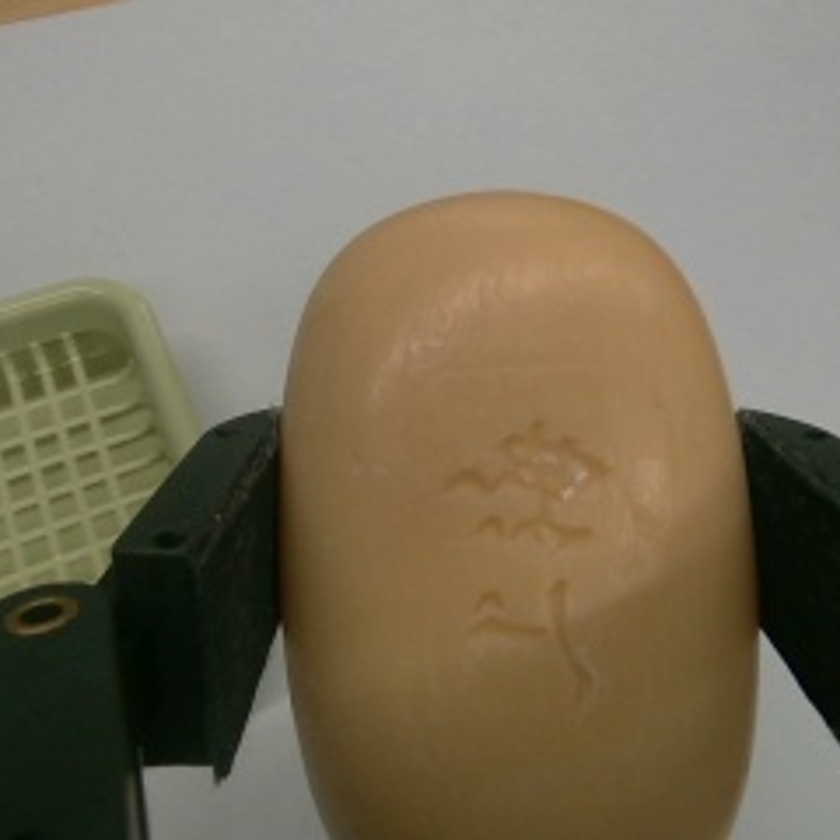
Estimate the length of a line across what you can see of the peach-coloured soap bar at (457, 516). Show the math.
Actual span ≈ 5.2 cm
Edges: (285, 516), (747, 516)
Span in the image = 747 − 285 = 462 px
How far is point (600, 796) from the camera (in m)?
0.07
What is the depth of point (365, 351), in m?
0.08
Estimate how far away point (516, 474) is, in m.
0.08
